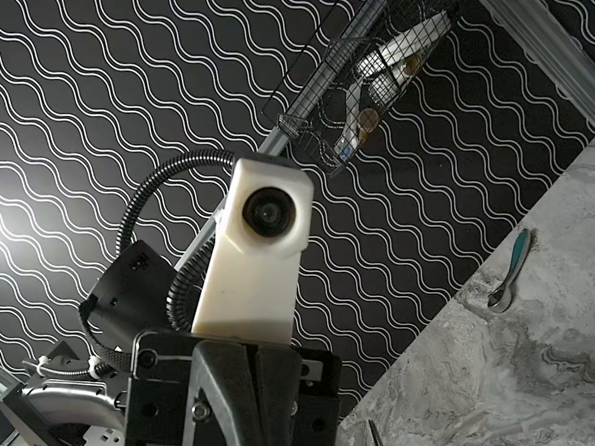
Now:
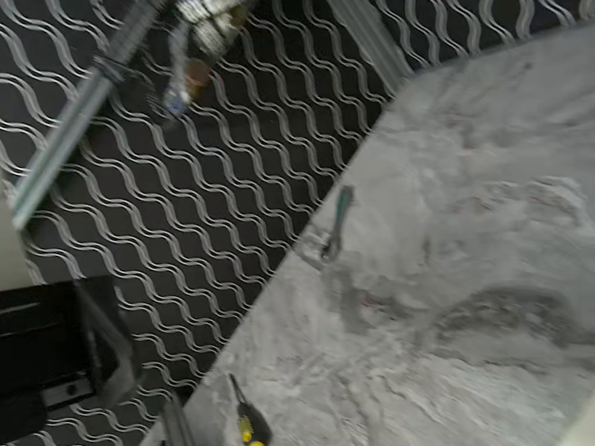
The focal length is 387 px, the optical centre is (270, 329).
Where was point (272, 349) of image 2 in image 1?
[421, 401]
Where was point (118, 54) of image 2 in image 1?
[297, 113]
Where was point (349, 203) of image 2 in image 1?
[529, 248]
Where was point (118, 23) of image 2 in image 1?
[300, 88]
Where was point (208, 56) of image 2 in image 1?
[379, 107]
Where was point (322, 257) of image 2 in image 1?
[491, 306]
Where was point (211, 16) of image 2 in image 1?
[388, 69]
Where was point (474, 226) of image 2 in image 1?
out of view
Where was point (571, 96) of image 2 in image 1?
out of view
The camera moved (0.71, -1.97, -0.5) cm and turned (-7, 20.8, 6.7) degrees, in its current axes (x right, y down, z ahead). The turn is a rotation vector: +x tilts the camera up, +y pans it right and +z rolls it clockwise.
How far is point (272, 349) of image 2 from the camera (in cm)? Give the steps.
Match in image 1: (421, 401)
Lens distortion: small
With the camera's turn undone = (421, 401) rotated by (7, -20.8, -6.7) degrees = (277, 341)
Disparity in y = 341 - 349 = -8 px, too small to triangulate
Estimated depth ≈ 60.8 cm
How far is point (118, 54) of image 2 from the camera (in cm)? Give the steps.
Match in image 1: (297, 113)
Lens distortion: small, but non-square pixels can throw off triangulation
Estimated depth ≈ 56.1 cm
